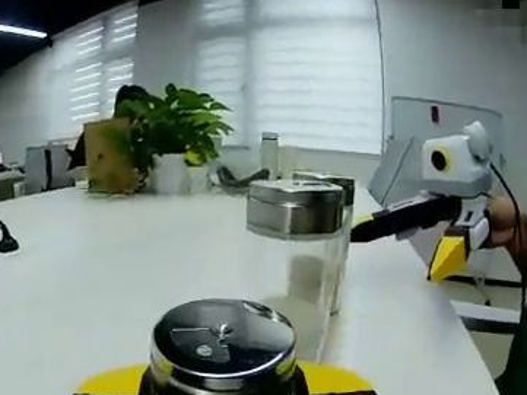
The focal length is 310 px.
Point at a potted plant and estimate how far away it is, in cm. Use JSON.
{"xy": [178, 126], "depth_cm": 90.5}
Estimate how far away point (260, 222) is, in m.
0.156
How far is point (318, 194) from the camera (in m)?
0.149
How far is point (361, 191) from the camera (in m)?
1.181
